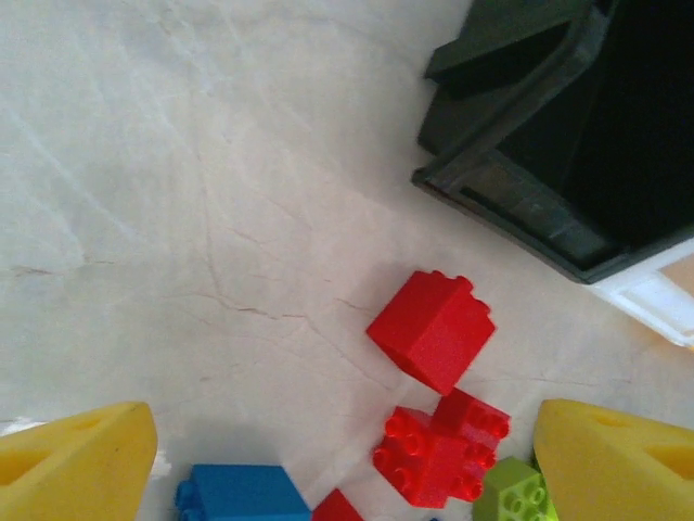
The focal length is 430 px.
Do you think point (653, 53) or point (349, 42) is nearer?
point (349, 42)

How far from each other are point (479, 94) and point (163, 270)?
0.440 ft

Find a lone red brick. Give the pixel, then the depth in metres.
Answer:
[432,329], 0.169 metres

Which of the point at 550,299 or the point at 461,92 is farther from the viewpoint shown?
the point at 550,299

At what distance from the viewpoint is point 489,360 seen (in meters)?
0.23

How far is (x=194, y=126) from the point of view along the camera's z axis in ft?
0.48

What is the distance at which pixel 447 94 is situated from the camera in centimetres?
18.2

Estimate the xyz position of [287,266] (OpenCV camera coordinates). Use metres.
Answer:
(-0.021, 0.002, 0.171)

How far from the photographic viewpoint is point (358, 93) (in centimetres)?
17.5

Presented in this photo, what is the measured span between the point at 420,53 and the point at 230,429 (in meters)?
0.18

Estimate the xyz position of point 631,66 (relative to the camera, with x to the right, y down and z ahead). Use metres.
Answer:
(0.156, -0.105, 0.226)

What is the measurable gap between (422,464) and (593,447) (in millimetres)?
119

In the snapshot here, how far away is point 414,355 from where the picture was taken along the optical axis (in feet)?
0.55

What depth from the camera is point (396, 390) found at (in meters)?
0.20

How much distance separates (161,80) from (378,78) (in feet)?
0.28

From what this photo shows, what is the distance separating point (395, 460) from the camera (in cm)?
19.1

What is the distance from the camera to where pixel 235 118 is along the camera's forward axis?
0.505 ft
